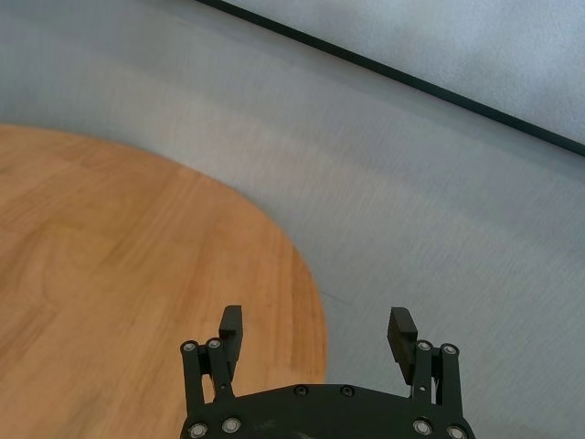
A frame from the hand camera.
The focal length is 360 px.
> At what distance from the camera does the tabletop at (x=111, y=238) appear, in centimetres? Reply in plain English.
From the lens, the tabletop at (x=111, y=238) is about 38.4 centimetres away.
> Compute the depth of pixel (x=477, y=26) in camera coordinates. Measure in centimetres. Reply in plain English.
Pixel (x=477, y=26) sits 40.5 centimetres from the camera.
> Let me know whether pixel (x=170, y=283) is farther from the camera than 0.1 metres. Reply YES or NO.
YES
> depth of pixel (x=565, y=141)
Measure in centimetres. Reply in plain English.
Pixel (x=565, y=141) has a depth from the camera of 42.4 centimetres.
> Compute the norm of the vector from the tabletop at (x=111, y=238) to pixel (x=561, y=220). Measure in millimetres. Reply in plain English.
The vector from the tabletop at (x=111, y=238) to pixel (x=561, y=220) has a length of 561 millimetres.
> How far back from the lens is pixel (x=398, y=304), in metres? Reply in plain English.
The estimated depth of pixel (x=398, y=304) from the camera is 0.594 metres.
